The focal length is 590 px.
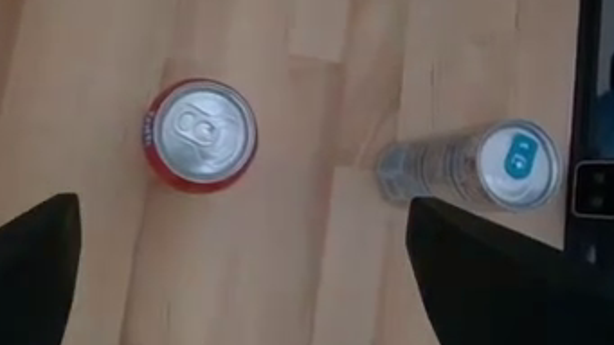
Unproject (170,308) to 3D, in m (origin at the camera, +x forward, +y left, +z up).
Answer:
(0.413, 0.098, -0.097)

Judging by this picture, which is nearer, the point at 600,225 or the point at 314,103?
the point at 314,103

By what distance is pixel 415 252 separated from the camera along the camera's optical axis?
11.3 centimetres

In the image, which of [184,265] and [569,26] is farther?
[569,26]

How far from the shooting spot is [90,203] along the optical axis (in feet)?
1.31

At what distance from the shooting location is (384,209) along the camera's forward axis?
1.528ft

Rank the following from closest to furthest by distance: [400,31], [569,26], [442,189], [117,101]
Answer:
[442,189] → [117,101] → [400,31] → [569,26]

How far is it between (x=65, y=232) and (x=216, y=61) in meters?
0.36

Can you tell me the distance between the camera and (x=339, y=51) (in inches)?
18.15

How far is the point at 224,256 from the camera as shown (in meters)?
0.43

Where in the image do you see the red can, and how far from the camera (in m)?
(200, 135), 0.304 m

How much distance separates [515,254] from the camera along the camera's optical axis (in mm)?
88

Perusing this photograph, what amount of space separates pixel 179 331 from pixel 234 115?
0.19 meters

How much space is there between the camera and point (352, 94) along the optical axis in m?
0.46

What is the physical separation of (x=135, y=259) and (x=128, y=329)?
0.161ft

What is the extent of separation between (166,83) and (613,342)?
38.4 centimetres

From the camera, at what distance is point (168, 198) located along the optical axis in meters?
0.42

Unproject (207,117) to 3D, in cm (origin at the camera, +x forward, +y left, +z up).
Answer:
(30.5, 5.3, 2.9)
